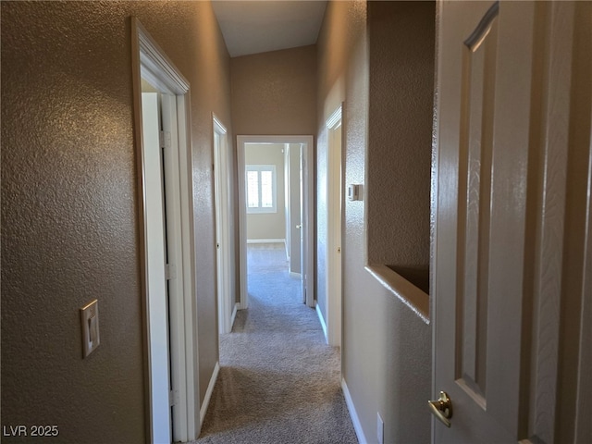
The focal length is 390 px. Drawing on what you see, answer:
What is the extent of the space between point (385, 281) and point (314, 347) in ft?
6.76

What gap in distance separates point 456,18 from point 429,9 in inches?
48.4

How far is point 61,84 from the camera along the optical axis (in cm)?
83

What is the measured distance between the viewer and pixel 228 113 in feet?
12.8

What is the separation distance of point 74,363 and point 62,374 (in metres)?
0.05

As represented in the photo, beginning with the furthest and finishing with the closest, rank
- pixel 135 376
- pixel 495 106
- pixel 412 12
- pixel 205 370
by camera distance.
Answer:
pixel 205 370 → pixel 412 12 → pixel 135 376 → pixel 495 106

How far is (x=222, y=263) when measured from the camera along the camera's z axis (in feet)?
13.0

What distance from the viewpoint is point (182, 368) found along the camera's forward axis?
217 cm

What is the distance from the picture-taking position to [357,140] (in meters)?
2.26

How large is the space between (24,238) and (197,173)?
5.58 feet

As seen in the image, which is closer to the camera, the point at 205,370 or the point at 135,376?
the point at 135,376

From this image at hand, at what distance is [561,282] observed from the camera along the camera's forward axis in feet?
1.89

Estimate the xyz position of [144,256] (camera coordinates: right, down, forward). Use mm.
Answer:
(-517, 118, 1327)

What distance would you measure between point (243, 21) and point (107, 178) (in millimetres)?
2794

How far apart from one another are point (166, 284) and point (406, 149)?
1463 millimetres

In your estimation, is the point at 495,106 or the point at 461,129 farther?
the point at 461,129

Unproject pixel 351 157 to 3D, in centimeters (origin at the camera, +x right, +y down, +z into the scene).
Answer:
(35, -40, 242)

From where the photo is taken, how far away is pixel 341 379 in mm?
2820

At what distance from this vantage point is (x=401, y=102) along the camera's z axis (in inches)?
77.8

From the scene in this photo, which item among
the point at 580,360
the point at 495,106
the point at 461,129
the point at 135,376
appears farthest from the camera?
the point at 135,376

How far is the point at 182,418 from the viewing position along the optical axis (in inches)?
87.1

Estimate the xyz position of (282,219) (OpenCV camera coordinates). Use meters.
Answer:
(-0.35, -0.06, 10.20)

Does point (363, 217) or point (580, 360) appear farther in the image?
point (363, 217)
